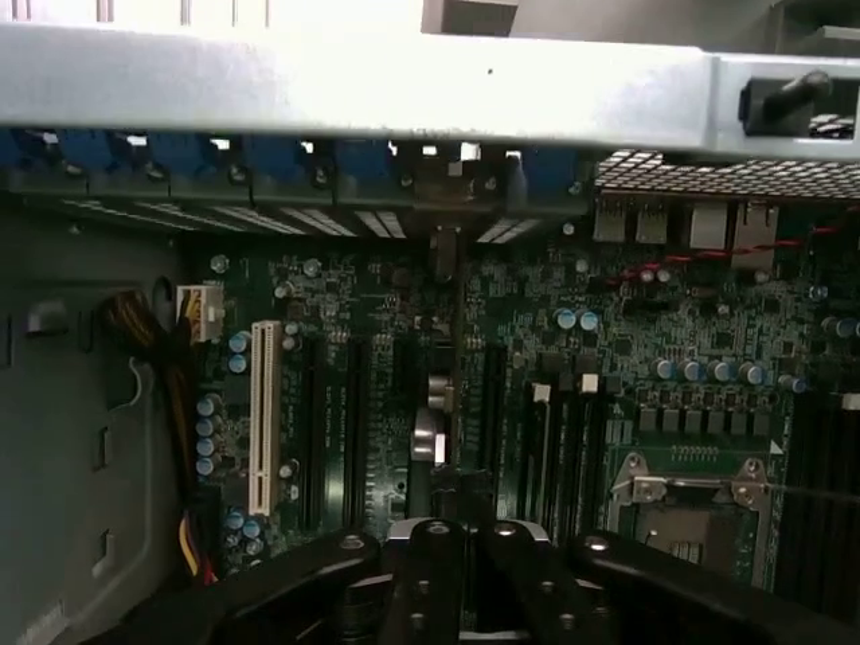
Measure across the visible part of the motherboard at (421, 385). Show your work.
True span: about 27.6 cm
Opposite edges: (201, 380), (804, 395)
Span in the image = sqrt((804 - 201)^2 + (395 - 380)^2) = 603 px
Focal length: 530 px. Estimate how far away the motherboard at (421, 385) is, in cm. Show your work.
Distance = focal length * true span / span in the image = 530 * 27.6 / 603 = 24.3 cm
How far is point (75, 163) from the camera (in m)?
0.124
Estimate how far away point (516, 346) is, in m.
0.238
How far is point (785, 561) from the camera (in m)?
0.246
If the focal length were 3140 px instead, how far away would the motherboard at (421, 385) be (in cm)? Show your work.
Distance = focal length * true span / span in the image = 3140 * 27.6 / 603 = 143.7 cm
